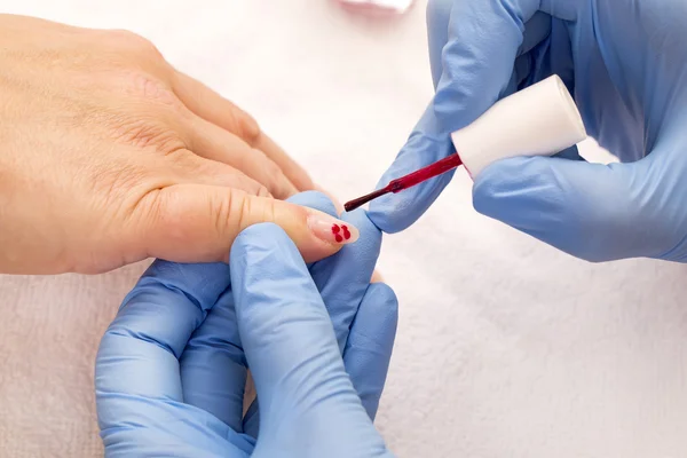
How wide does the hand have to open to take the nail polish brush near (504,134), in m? 0.014 m
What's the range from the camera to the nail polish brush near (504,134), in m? 0.268 m
